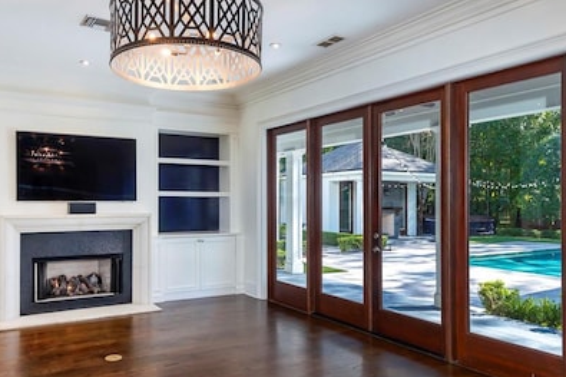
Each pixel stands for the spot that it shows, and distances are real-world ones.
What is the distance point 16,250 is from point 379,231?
4.08 m

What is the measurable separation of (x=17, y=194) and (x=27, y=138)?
0.68 m

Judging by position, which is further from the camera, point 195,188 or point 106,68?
point 195,188

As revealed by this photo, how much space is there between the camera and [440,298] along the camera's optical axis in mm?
4363

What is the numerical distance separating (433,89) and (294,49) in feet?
4.71

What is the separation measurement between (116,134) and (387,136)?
340cm

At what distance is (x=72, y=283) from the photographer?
5663mm

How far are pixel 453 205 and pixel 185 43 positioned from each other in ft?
9.35

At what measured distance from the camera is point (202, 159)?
23.1 feet

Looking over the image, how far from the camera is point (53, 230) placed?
537 cm

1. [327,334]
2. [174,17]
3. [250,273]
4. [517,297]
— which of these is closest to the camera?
[174,17]

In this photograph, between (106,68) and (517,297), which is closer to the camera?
(517,297)

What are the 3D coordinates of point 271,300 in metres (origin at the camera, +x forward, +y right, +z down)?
(6.44, -0.18, 1.55)

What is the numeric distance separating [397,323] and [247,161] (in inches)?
126

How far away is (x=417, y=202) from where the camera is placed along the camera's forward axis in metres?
4.62

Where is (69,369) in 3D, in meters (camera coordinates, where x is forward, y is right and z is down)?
(3.64, -1.77, 1.50)

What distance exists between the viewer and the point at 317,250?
582 cm

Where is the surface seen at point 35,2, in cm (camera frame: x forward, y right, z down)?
(352, -196, -147)

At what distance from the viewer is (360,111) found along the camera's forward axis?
203 inches

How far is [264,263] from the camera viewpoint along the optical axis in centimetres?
656

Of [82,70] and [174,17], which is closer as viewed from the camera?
[174,17]

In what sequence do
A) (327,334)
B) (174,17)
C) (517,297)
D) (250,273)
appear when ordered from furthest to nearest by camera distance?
(250,273) > (327,334) > (517,297) > (174,17)

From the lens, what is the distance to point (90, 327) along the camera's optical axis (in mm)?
4873
